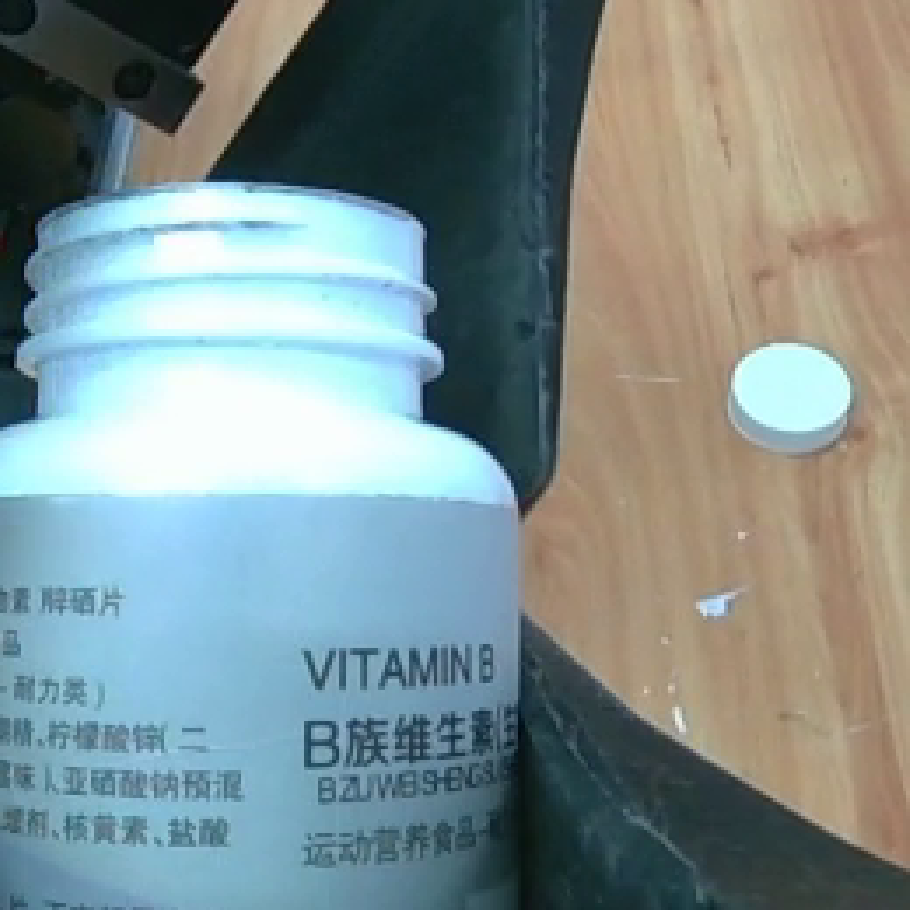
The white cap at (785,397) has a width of 4 cm.
